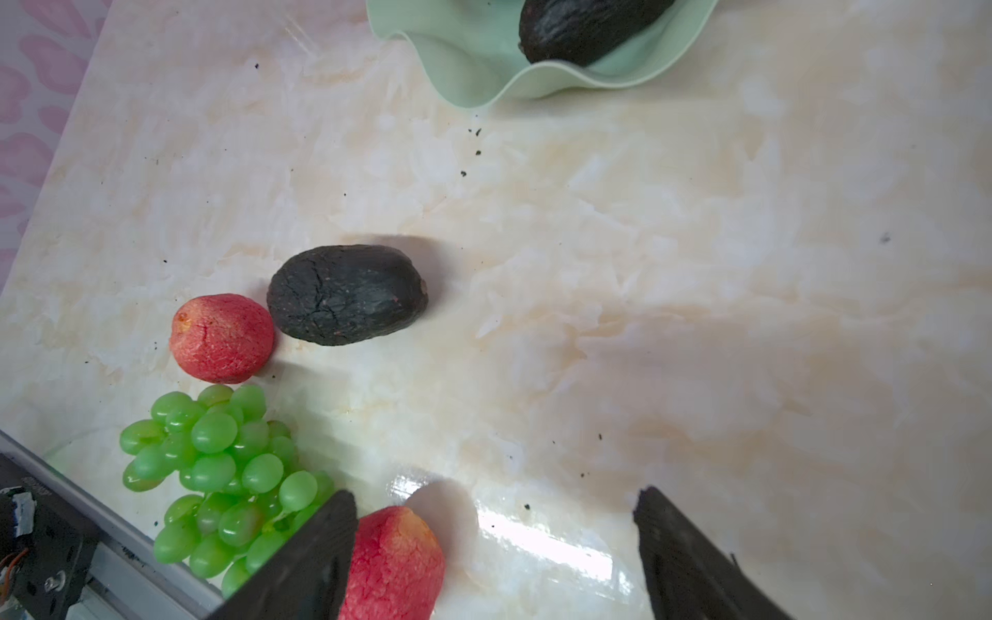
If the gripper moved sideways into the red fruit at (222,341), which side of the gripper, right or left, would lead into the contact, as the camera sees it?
left
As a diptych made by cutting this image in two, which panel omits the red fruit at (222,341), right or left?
right
